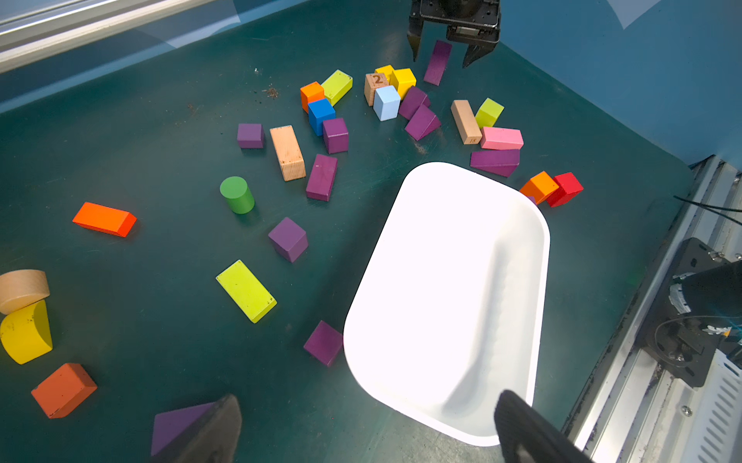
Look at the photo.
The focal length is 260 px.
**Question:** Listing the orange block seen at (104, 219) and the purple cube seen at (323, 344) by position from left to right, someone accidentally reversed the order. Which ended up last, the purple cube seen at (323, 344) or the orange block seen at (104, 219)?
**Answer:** The orange block.

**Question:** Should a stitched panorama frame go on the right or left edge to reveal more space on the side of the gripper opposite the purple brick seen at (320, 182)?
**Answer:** Right.

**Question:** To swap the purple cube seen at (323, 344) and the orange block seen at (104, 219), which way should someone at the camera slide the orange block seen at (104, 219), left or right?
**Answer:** Right.

